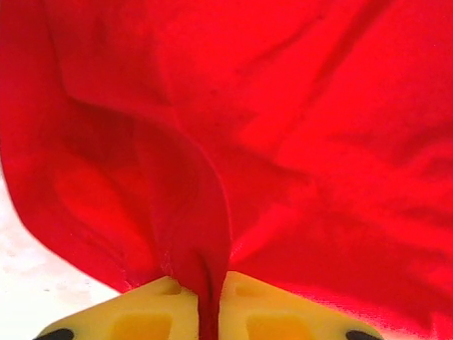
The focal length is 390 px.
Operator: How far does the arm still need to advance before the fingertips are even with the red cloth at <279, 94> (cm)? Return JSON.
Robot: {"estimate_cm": 19.9}
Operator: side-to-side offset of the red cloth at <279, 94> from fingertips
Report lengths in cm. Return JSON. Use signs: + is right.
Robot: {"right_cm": 5.0}
